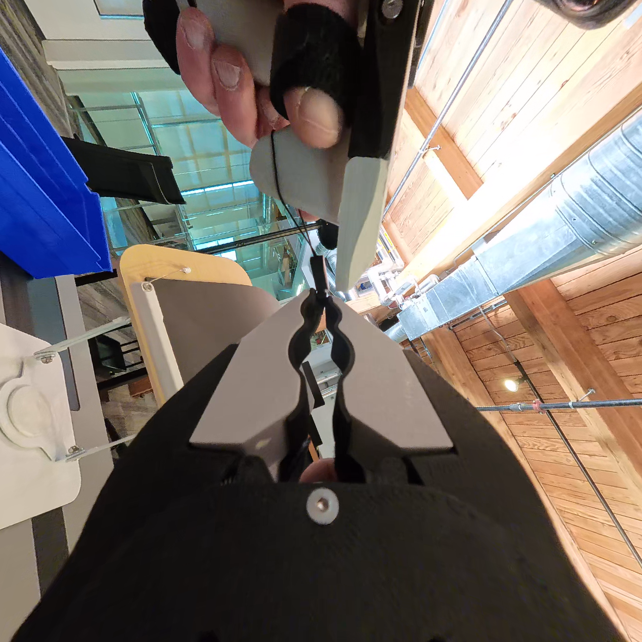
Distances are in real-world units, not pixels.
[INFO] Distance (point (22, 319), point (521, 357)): 3.3 metres
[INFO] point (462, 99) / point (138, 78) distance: 4.3 metres
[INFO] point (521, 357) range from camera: 2.7 metres
